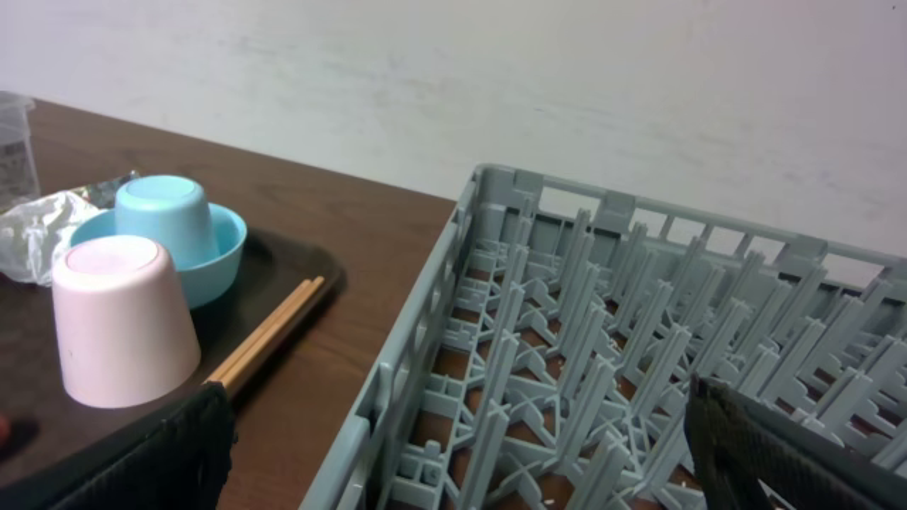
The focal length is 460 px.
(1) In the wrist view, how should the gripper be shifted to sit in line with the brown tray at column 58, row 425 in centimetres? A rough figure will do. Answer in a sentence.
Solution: The gripper is lined up with the brown tray once it moves 22 cm left and 12 cm down.
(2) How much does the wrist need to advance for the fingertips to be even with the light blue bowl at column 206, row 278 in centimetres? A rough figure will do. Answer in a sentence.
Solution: To be level with the light blue bowl at column 206, row 278, the gripper must still advance 23 cm.
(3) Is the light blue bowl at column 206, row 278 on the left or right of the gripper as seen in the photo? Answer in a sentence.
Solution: To line up with the light blue bowl at column 206, row 278, the gripper must shift left.
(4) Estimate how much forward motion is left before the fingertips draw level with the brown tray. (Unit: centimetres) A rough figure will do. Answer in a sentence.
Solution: Projected onto the approach axis, the distance from the fingertips to the brown tray comes to 12 cm.
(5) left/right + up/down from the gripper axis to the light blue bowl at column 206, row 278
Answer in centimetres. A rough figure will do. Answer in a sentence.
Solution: The alignment correction needed for the light blue bowl at column 206, row 278 in gripper coordinates is 18 cm left and 9 cm down.
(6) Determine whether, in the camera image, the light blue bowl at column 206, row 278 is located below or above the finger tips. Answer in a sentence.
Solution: The light blue bowl at column 206, row 278 appears above the finger tips in the camera image.
